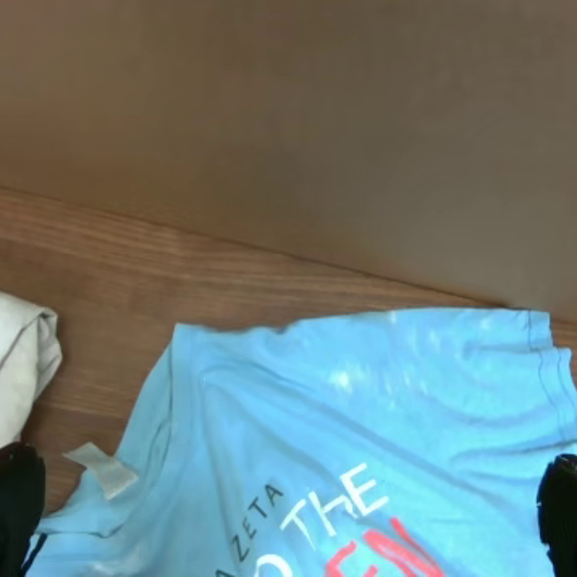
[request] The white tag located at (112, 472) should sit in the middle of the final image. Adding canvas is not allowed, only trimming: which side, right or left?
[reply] Right.
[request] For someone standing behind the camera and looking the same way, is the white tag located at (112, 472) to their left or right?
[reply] Left.
